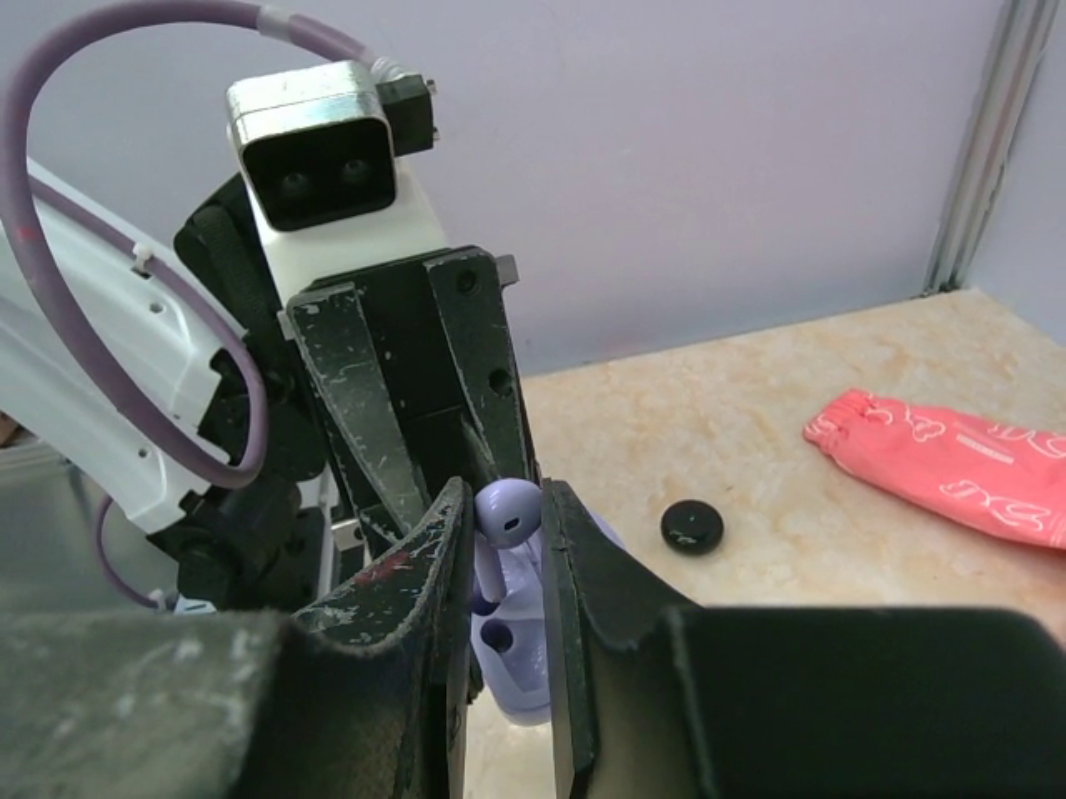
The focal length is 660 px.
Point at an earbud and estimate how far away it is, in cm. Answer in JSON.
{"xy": [508, 503], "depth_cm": 14.0}
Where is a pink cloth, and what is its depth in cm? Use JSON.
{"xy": [990, 475], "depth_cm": 50.3}
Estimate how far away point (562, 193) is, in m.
0.67
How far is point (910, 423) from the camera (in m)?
0.55
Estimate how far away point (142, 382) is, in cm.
32.1
